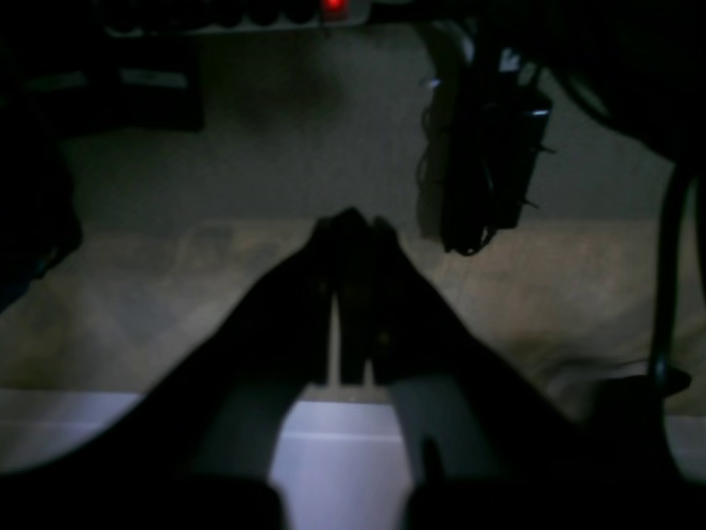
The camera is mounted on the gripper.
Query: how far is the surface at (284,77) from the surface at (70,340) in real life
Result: 81.8 centimeters
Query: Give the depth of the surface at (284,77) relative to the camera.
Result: 54.8 centimeters
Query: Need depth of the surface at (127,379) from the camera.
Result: 102.4 centimeters
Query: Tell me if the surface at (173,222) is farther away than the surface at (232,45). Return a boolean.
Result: True
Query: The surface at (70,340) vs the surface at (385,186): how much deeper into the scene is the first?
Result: 26.3 centimeters
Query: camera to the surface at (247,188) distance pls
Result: 66.7 centimeters
